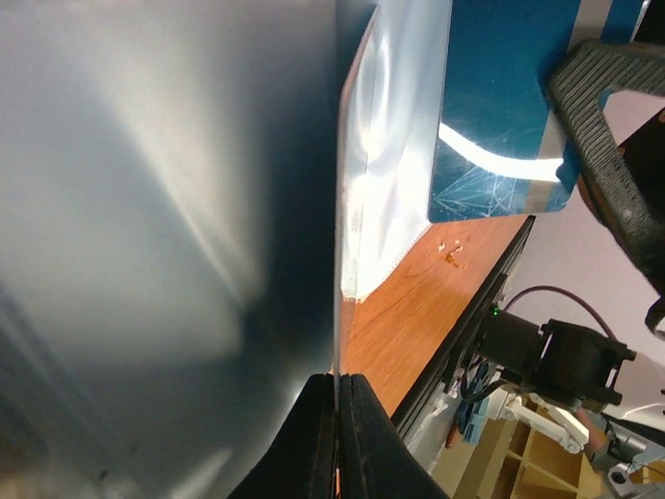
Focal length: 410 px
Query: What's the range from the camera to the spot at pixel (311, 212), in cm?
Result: 9.8 cm.
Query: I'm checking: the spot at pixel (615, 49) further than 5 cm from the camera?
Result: Yes.
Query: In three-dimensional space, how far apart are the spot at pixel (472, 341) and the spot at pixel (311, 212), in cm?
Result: 41.5 cm.
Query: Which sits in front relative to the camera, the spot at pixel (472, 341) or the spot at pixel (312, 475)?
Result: The spot at pixel (312, 475).
